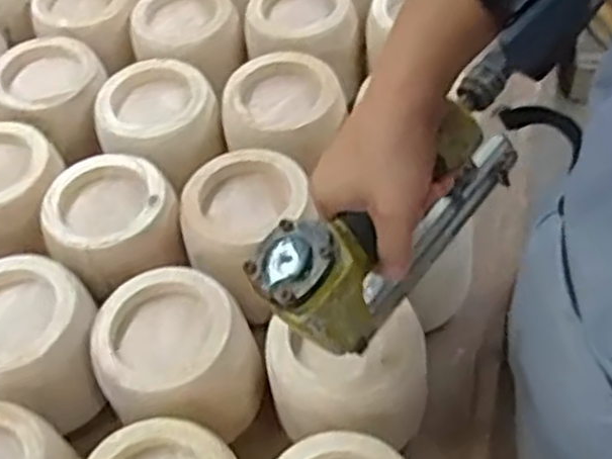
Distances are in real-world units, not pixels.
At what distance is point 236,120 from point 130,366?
284 mm

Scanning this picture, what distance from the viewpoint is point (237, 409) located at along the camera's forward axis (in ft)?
2.243

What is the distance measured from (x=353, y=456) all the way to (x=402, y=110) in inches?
10.52

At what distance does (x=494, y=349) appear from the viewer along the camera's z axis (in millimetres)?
760

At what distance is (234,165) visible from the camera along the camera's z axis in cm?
74.8

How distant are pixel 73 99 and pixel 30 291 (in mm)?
233

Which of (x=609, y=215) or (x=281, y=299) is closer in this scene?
(x=609, y=215)

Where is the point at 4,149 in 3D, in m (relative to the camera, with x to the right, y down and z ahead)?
(-0.309, -0.082, 0.795)

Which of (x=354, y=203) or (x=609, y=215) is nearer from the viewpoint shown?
(x=609, y=215)

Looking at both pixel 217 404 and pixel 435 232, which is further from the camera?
pixel 217 404

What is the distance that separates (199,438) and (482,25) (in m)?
0.360

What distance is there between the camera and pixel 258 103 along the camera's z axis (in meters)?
0.815

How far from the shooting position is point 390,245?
1.652 ft

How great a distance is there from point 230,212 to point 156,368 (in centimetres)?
16.5

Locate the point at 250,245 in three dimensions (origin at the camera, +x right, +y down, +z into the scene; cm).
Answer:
(-4.9, 1.4, 68.3)

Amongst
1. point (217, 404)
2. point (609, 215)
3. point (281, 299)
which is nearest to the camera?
point (609, 215)

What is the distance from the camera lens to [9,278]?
70.2 centimetres

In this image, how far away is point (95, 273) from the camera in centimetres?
70.2

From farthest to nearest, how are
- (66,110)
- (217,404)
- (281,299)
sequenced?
(66,110), (217,404), (281,299)

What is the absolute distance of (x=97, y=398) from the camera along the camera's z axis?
71.6cm

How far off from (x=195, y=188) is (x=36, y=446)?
268 mm

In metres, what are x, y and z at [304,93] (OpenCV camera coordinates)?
(-0.001, -0.144, 0.815)

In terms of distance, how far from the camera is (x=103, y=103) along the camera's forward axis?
81.2 cm
